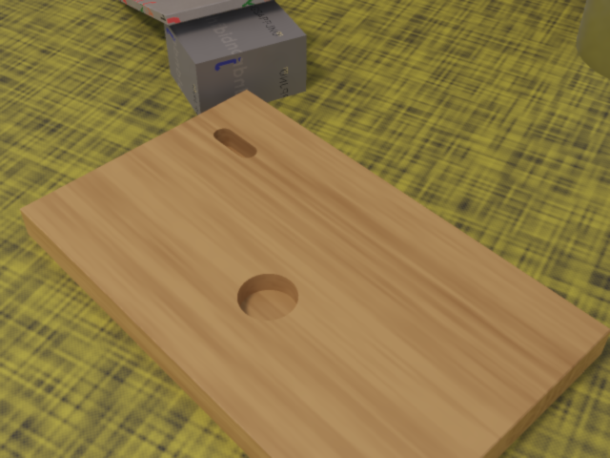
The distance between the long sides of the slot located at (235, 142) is 1.0 centimetres.
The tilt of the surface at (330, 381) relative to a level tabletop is 0°.
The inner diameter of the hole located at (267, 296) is 2.4 centimetres.
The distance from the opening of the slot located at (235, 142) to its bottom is 1.1 centimetres.
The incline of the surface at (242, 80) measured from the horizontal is 90°.
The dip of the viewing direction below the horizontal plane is 45°.
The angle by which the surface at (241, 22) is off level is 0°.
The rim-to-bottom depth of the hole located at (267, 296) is 1.0 centimetres.
